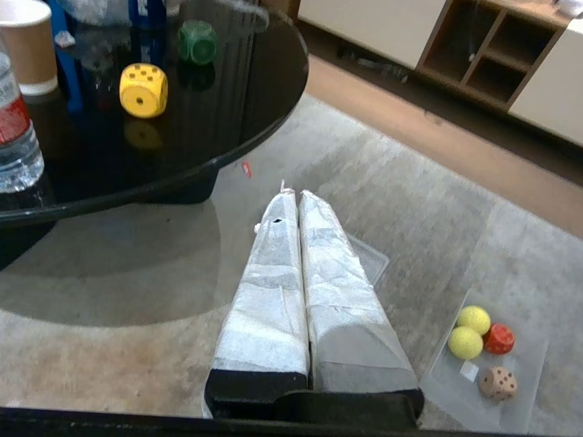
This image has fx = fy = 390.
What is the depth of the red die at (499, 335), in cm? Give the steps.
True span ≈ 6.3 cm
Edge pixels: (499, 323), (499, 354)
Span in pixels = 354 - 323 = 31 px
Distance from the camera = focal length × true span / span in pixels = 390 × 6.3 / 31 = 79.3 cm
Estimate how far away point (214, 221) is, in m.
0.992
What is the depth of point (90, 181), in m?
0.418
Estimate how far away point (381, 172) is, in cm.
123.6
